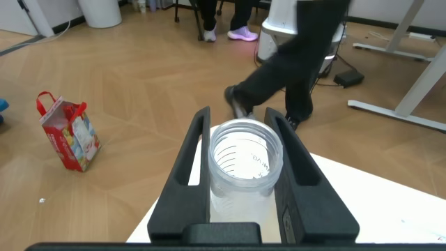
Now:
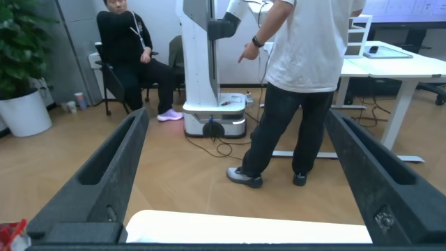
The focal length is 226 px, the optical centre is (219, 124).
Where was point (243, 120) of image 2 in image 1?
[331, 57]
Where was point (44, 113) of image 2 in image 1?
[116, 9]
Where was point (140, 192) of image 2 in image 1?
[198, 106]
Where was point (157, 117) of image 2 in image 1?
[228, 33]
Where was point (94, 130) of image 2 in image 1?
[160, 34]
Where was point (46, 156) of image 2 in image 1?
[113, 51]
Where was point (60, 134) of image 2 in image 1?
[128, 32]
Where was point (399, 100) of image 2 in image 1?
out of view
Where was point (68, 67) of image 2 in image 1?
out of view
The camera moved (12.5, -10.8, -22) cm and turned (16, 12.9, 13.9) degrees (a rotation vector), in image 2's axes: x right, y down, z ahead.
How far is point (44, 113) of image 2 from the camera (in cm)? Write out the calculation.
Same point in image 1: (116, 9)
Lens distortion: small
With the camera's turn undone = (116, 9) rotated by (-16, -12.9, -13.9) degrees = (40, 104)
Disparity in y = 104 − 113 = -9 px, too small to triangulate
Depth by eye ≈ 236.8 cm
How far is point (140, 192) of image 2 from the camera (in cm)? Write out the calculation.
Same point in image 1: (198, 106)
Lens distortion: small
With the camera's turn undone = (198, 106) rotated by (-16, -12.9, -13.9) degrees = (148, 183)
Disparity in y = 183 − 192 = -9 px, too small to triangulate
Depth by eye ≈ 153.9 cm
